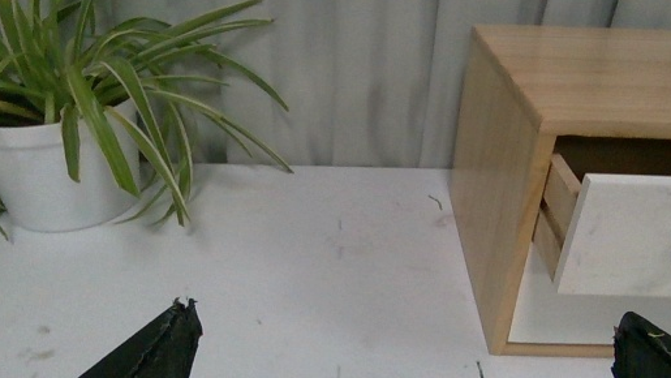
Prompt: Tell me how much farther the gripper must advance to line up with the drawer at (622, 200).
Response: 16 centimeters

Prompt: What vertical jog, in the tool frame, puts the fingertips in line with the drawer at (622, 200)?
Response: 7 centimeters down

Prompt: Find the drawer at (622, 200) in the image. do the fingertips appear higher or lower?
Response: Lower

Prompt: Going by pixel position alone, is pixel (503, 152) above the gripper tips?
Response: Yes

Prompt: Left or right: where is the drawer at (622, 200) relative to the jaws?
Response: Right

